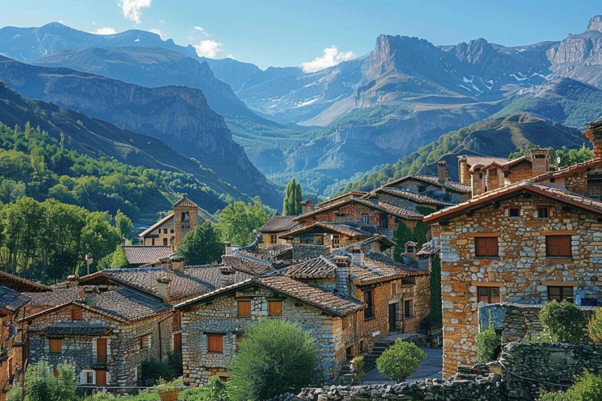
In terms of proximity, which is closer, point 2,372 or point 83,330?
point 2,372

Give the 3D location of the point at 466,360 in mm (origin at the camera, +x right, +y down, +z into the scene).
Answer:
(4966, 4800, 21594)

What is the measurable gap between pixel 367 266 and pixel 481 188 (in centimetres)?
668

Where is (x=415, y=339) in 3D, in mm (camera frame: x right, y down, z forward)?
(5467, 6615, 34281)

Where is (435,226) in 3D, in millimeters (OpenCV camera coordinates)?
(8705, 1708, 46625)

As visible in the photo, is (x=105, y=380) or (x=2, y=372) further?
(x=105, y=380)

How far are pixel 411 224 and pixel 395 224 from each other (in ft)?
4.00

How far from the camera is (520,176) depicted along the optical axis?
34344mm

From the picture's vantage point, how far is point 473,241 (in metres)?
21.7

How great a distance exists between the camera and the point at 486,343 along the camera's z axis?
18562 millimetres

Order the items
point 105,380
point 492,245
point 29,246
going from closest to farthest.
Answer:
1. point 492,245
2. point 105,380
3. point 29,246

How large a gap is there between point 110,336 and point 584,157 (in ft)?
164

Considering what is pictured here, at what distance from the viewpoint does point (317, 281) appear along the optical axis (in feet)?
102

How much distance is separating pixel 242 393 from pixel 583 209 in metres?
12.0

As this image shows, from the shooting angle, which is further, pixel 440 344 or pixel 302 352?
pixel 440 344

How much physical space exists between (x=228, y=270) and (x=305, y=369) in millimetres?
17043

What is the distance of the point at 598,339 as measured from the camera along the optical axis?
1638cm

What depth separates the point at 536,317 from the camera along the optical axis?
60.5 ft

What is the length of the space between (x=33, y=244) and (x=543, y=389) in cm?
6855

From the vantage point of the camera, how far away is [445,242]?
22.0m

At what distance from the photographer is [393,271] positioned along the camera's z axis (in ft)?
119

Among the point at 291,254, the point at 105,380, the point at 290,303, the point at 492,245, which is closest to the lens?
the point at 492,245

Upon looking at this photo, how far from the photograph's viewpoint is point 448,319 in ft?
72.1
